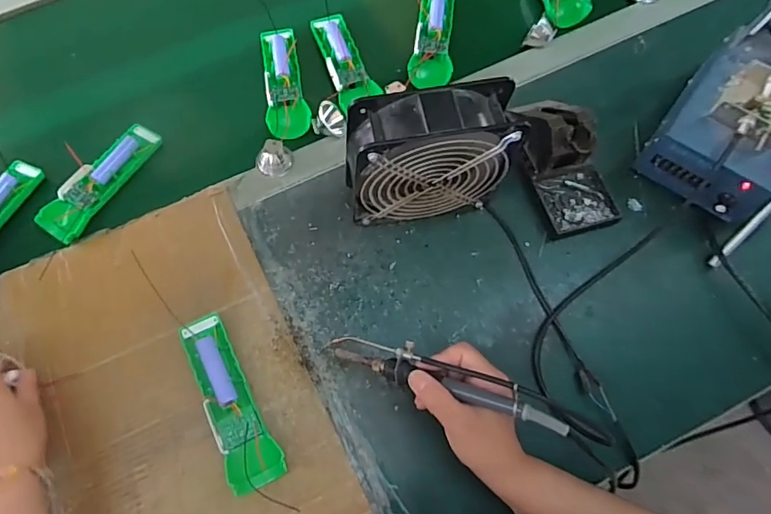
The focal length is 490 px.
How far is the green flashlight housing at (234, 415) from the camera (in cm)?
44.7
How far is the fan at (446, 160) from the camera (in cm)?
48.0
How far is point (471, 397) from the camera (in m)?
0.381
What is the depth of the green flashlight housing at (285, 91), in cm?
60.7
